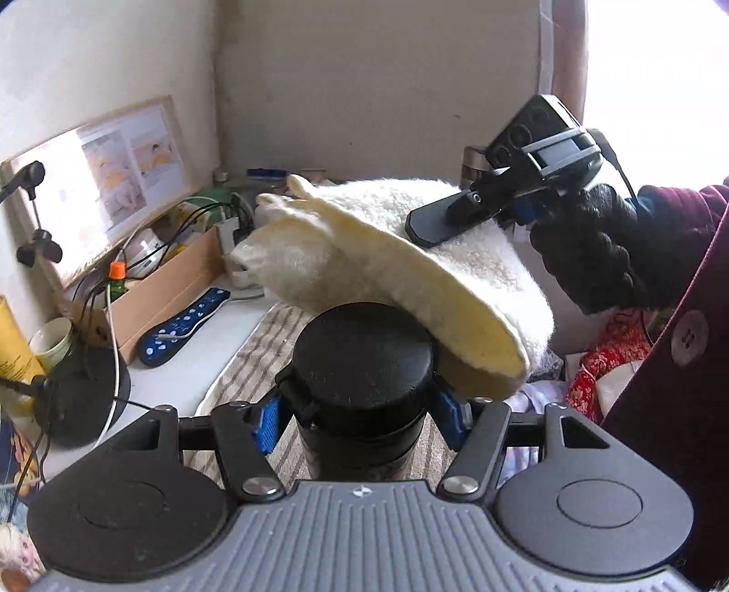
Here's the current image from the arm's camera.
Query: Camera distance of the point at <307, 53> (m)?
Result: 0.564
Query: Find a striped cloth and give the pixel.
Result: <255, 351>
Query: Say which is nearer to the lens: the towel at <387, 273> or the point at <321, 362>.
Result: point at <321, 362>
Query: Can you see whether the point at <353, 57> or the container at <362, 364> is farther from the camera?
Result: point at <353, 57>
